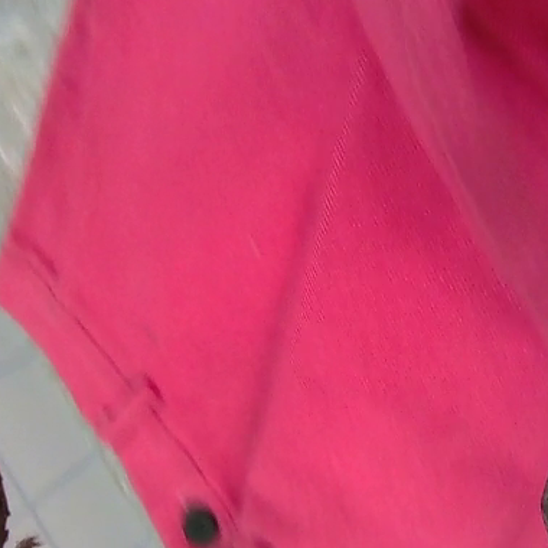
Question: How far is the fingertip position from the dark button? Use millimeters. Digits only.
Answer: 200

